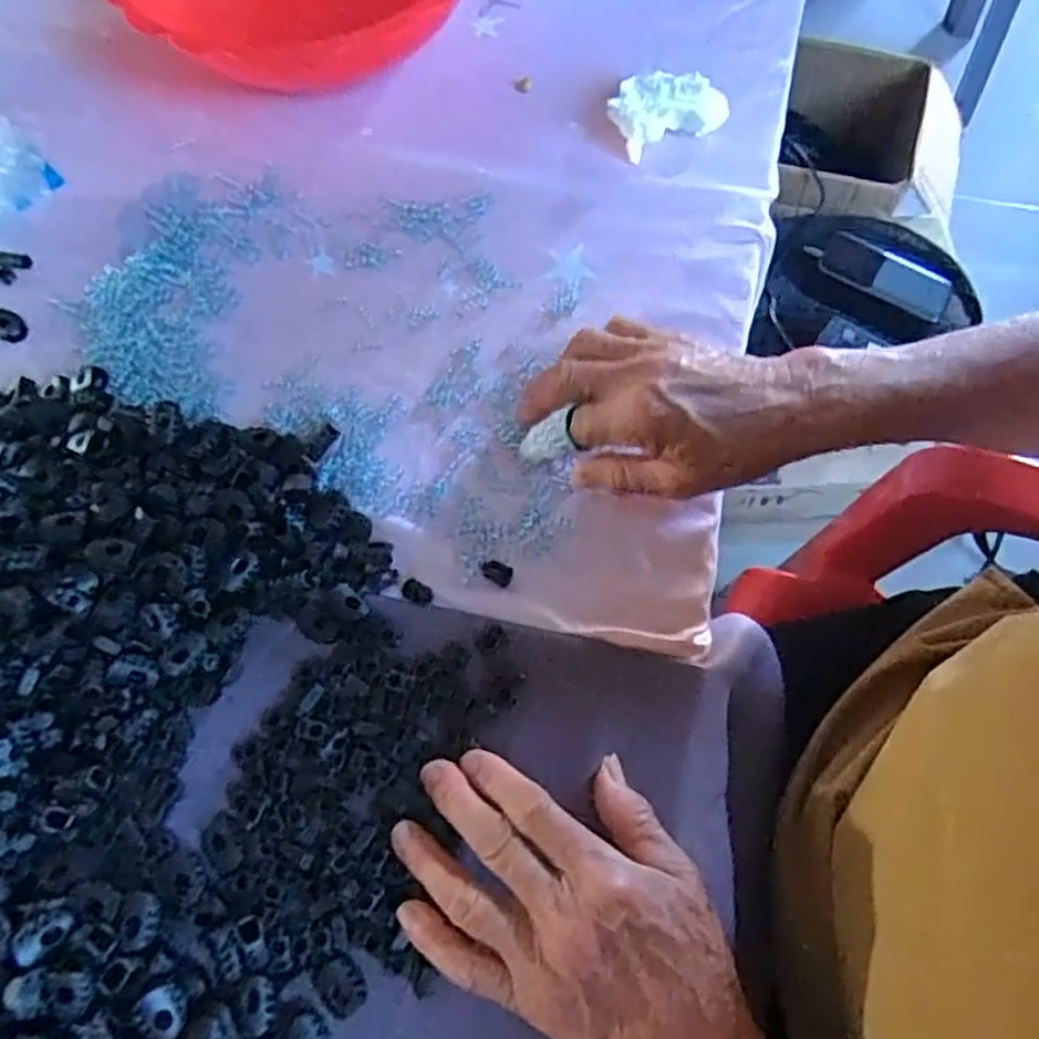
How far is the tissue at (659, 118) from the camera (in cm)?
49.4
